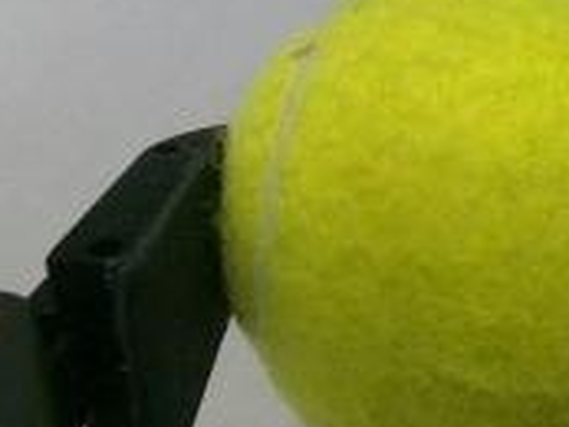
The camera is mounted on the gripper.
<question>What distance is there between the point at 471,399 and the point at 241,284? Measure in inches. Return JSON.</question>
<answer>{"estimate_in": 1.1}</answer>
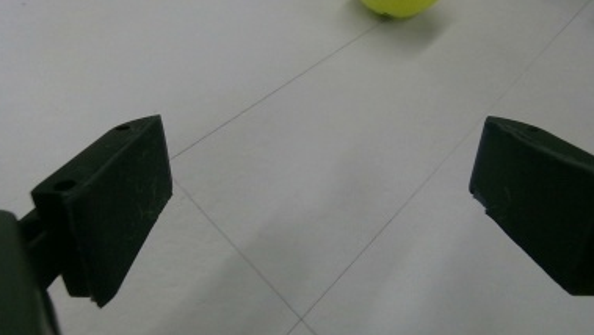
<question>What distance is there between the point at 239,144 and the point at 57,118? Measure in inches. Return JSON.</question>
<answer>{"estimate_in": 3.6}</answer>
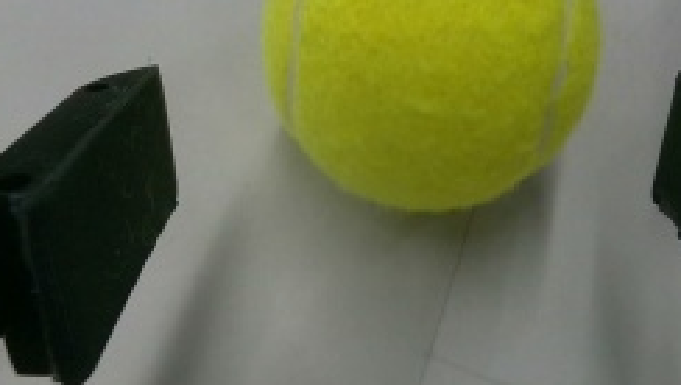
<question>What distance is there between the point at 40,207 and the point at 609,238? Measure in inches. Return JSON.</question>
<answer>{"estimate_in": 5.0}</answer>
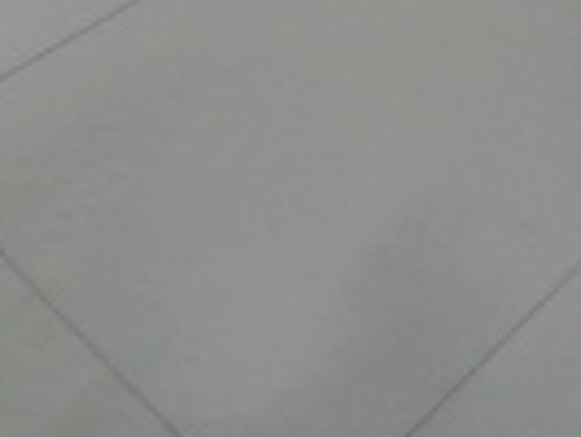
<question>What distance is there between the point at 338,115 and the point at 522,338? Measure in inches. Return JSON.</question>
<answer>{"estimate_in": 2.0}</answer>
